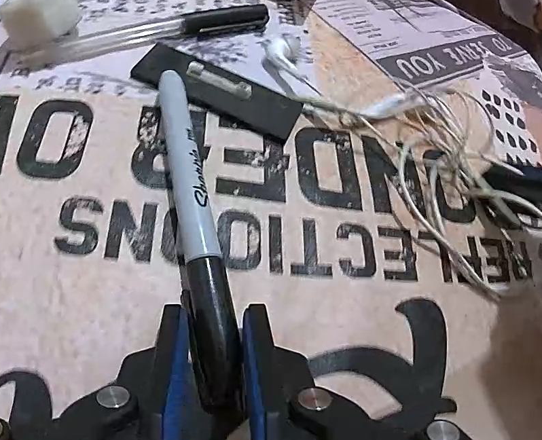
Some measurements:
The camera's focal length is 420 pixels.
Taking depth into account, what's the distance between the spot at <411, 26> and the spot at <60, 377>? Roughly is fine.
28 centimeters

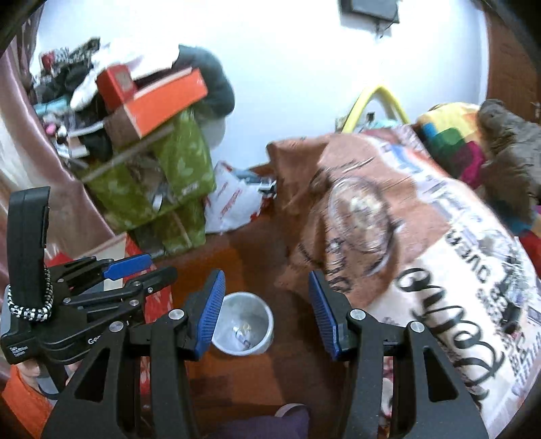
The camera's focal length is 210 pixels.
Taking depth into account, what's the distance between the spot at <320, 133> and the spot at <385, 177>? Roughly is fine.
92 centimeters

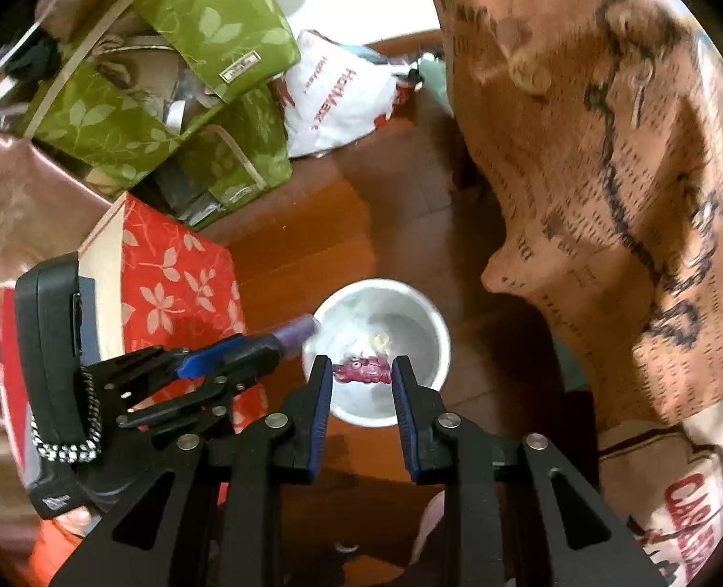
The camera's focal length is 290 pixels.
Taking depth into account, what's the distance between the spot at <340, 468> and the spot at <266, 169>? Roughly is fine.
67 centimeters

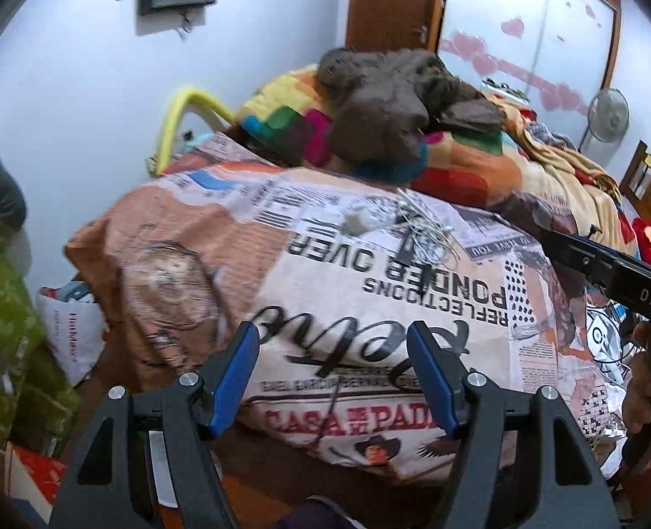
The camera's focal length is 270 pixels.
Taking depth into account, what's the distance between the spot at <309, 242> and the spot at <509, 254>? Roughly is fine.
34 centimeters

